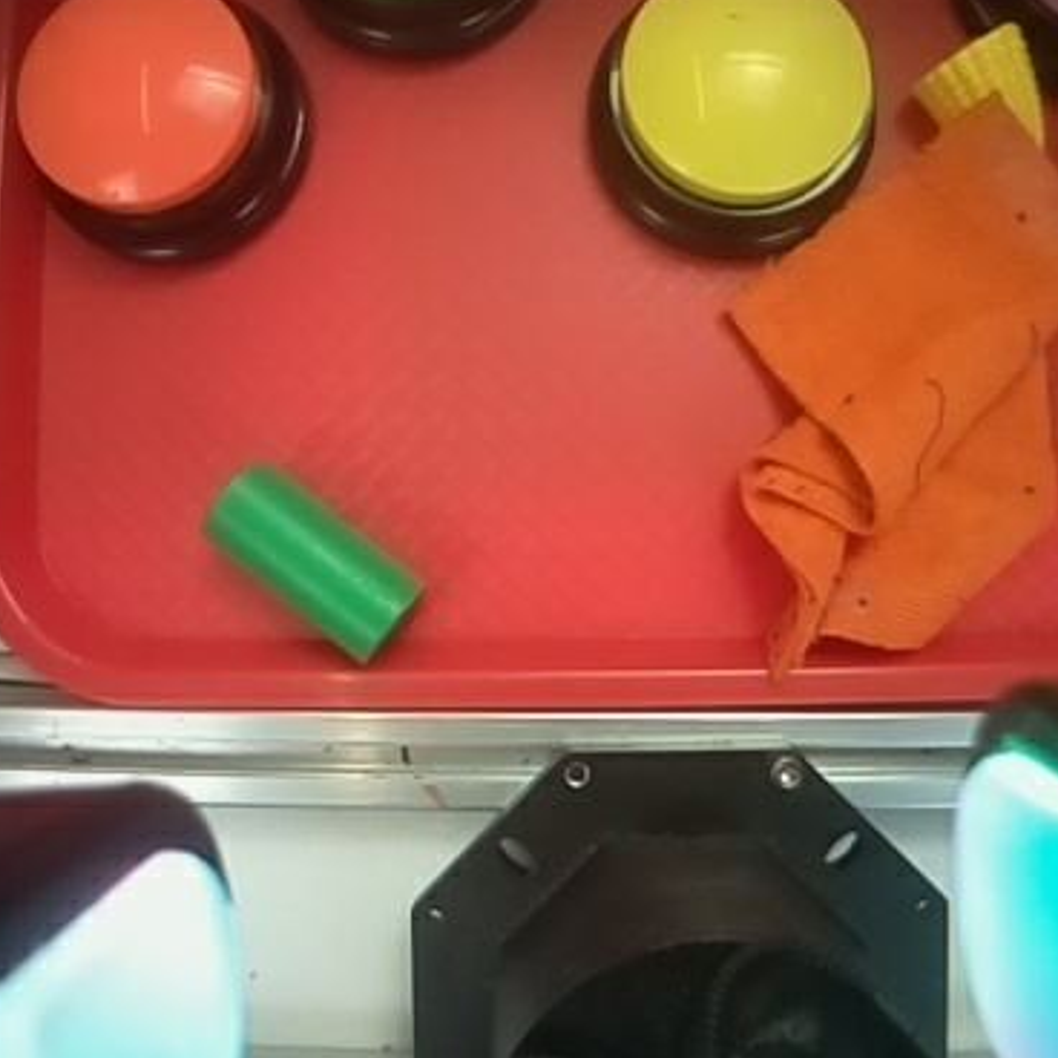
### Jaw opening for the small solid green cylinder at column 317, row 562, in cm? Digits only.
3

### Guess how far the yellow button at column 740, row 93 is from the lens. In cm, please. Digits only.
25

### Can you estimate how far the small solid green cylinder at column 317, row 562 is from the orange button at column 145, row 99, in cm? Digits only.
13

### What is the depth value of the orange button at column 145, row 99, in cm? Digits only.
25

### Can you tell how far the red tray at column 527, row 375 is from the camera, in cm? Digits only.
29

